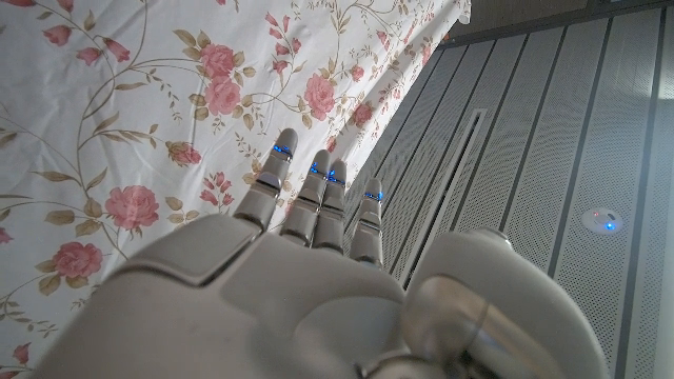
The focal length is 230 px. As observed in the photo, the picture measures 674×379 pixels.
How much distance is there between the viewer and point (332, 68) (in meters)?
0.525

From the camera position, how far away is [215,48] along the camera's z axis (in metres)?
0.369

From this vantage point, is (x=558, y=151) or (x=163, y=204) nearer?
(x=163, y=204)

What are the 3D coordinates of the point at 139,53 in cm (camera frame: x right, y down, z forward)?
(-26.8, -17.8, 31.1)

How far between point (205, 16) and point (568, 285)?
1294mm

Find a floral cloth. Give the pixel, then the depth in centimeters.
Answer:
(127,95), 31.3 centimeters

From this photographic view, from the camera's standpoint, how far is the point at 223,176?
0.420 m

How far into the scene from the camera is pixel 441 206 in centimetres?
128.1

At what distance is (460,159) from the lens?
1.384 meters

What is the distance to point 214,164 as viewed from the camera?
40.5 cm

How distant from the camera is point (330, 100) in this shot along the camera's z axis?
534 millimetres

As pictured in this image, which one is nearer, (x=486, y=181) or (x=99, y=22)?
(x=99, y=22)

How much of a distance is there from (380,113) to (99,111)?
0.574 meters

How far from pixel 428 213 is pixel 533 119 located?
76.2 cm

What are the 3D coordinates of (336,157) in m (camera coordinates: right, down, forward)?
(-0.012, -0.097, 0.606)

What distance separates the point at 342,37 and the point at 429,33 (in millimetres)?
414

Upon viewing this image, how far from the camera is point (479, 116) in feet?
4.889

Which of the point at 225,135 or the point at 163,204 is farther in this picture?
the point at 225,135
